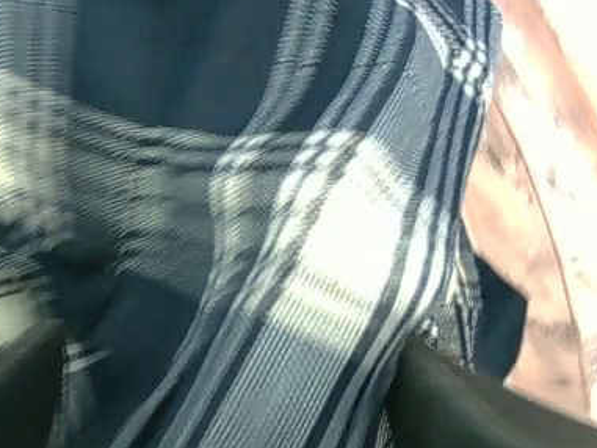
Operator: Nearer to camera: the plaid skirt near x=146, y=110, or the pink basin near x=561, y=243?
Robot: plaid skirt
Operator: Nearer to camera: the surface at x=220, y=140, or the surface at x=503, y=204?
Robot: surface at x=220, y=140
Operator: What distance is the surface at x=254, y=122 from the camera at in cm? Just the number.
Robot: 14.0
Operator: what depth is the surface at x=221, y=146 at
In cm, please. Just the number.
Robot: 14.0
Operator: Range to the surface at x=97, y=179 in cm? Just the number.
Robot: 14.3
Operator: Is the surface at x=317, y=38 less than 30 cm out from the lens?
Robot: Yep.
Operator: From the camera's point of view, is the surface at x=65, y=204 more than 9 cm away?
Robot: Yep.
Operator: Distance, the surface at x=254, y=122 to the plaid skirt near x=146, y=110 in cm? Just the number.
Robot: 2.7
